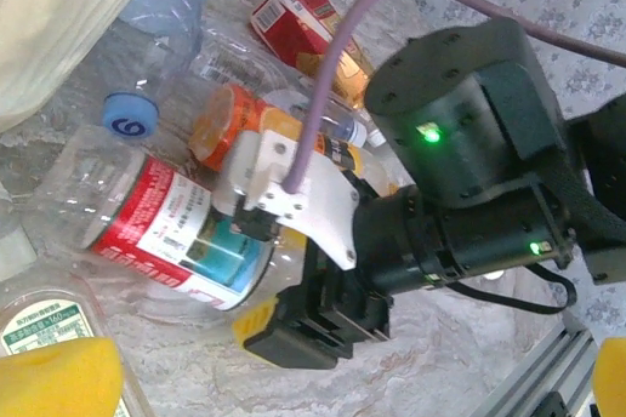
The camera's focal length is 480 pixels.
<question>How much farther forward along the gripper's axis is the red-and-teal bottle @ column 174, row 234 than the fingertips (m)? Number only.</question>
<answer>0.153</answer>
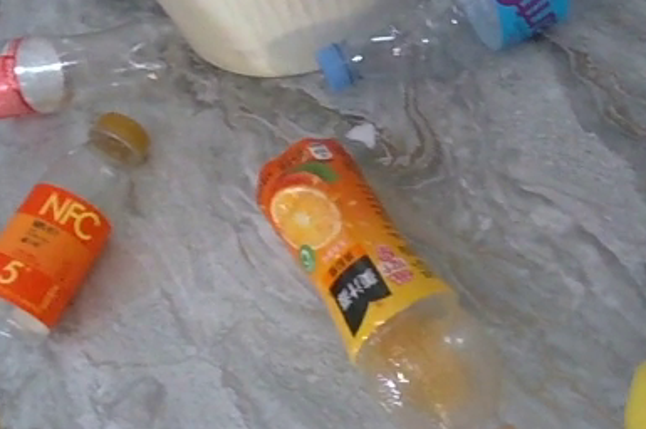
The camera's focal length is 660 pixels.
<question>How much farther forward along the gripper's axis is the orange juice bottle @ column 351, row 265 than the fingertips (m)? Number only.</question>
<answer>0.206</answer>
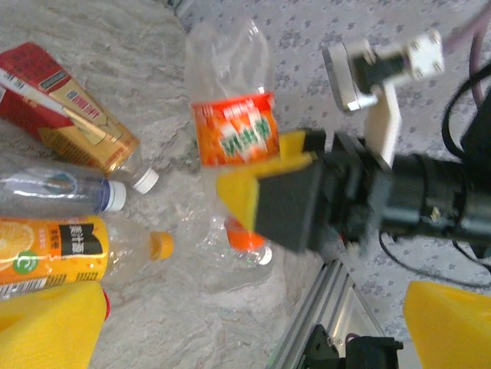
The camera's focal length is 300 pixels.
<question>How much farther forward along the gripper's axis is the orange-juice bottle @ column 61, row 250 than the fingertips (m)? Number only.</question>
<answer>0.119</answer>
